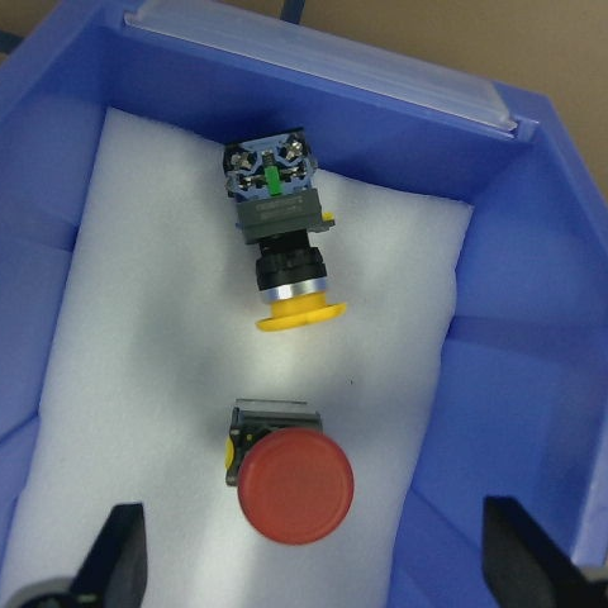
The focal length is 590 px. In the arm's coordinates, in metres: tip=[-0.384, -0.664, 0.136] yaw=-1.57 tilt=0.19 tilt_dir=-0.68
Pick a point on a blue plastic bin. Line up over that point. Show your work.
Blue plastic bin: at (550, 351)
Spot straight below the gripper: (293, 486)
Gap right in the image ~ 0.090 m
Gap up in the image ~ 0.042 m
Image right, in the arm's axes = (cos(yaw), sin(yaw)) = (cos(-1.57), sin(-1.57)) = (0.001, -1.000)
Image up, in the arm's axes = (-sin(yaw), cos(yaw)) = (1.000, 0.001)
Move = gap right * image right + gap up * image up = 0.090 * (0.001, -1.000) + 0.042 * (1.000, 0.001) = (0.042, -0.090) m
Target = tip + move = (-0.384, -0.664) + (0.042, -0.090) = (-0.342, -0.754) m
Distance to move = sqrt(0.042**2 + (-0.090)**2) = 0.099 m
Already lined up (within 0.02 m)? 0.099 >= 0.02, so no
